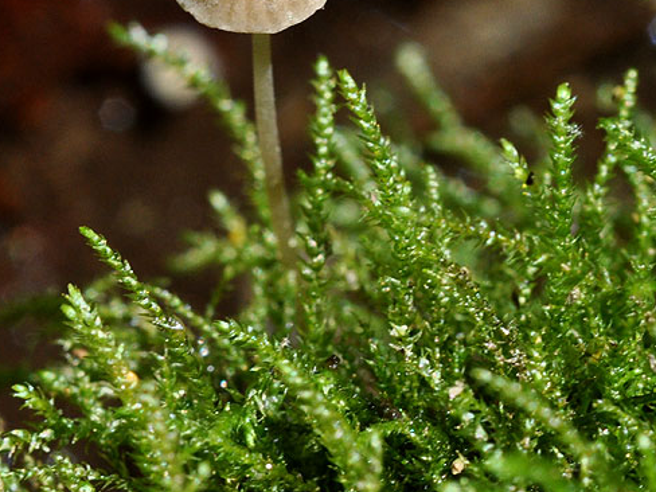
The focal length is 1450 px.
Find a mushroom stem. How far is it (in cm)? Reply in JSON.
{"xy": [272, 147], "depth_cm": 10.0}
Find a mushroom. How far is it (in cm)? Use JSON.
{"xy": [261, 7], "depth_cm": 8.9}
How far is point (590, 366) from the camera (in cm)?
8.8
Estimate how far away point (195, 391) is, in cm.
8.8
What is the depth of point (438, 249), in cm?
8.9
